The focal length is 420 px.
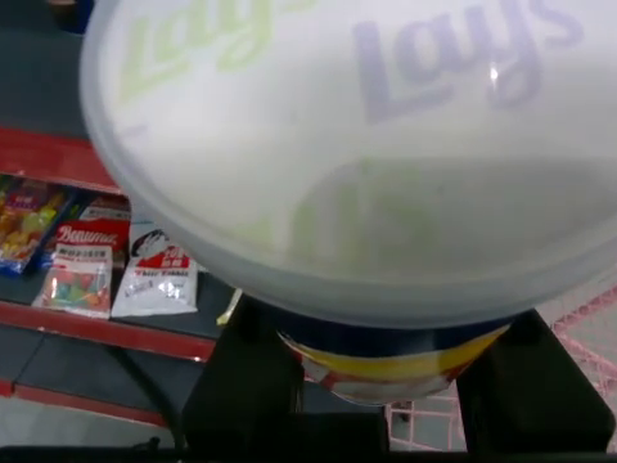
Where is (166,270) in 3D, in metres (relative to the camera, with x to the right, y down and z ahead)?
(-0.237, 0.066, 0.723)

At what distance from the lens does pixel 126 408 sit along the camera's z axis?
1.014m

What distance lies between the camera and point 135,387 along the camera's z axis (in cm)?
103.7

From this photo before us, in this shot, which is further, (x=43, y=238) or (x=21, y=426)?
(x=21, y=426)

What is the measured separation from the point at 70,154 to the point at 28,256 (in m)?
0.489

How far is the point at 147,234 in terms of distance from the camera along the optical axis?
748 mm

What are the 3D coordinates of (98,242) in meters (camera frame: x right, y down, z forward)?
(-0.358, 0.019, 0.743)

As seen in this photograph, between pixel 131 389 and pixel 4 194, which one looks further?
pixel 131 389

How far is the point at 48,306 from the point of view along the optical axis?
0.723 metres

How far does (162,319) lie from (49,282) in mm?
204

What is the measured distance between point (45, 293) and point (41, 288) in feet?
0.047

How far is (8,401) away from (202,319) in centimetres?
70.6

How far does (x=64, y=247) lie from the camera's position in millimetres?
748

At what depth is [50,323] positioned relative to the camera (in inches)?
28.86

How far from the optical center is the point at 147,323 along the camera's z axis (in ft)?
2.332

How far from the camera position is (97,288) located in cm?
72.3

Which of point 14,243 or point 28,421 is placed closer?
point 14,243
